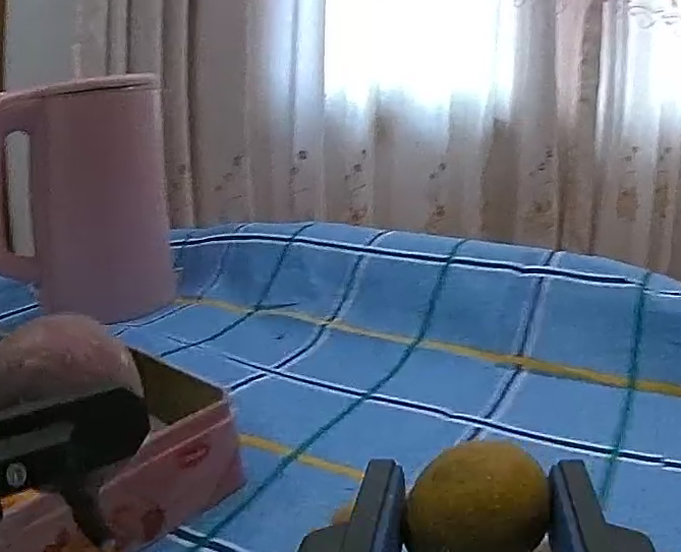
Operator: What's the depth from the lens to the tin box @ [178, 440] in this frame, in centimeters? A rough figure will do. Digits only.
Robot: 27
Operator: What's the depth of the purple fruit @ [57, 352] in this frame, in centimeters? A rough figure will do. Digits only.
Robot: 14
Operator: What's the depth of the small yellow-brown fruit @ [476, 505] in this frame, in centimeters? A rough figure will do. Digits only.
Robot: 10
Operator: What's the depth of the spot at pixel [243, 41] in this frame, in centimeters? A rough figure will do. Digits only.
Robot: 113
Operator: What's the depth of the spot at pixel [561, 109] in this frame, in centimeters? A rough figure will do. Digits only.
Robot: 144
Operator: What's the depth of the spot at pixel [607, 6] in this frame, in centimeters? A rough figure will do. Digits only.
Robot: 144
